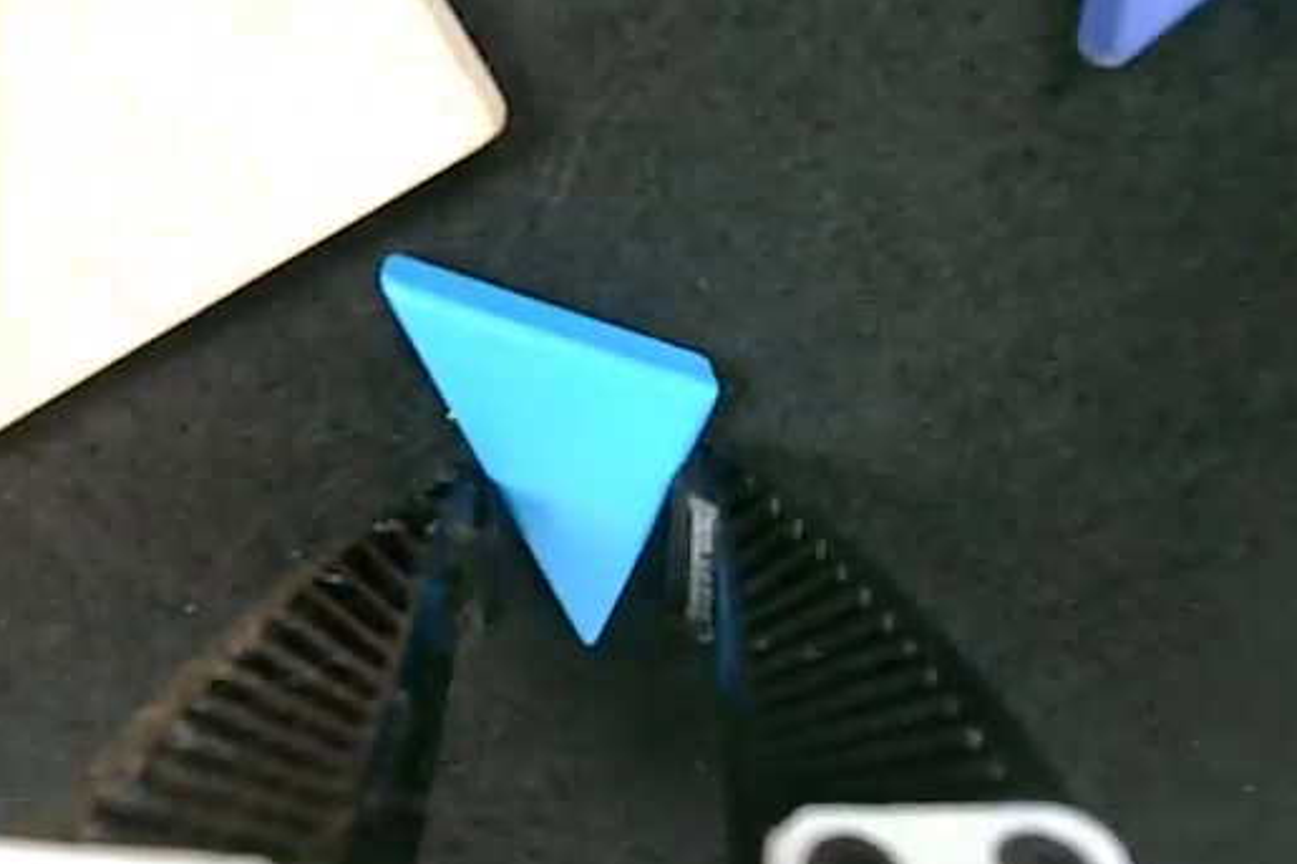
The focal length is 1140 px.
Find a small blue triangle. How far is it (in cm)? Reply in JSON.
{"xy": [555, 411], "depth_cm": 11.7}
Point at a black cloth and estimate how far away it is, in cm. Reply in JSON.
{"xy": [923, 205], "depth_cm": 11.5}
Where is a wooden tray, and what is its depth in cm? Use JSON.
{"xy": [220, 81], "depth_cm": 10.5}
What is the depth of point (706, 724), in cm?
14.5
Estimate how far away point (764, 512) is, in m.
0.115
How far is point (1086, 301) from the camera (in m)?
0.120
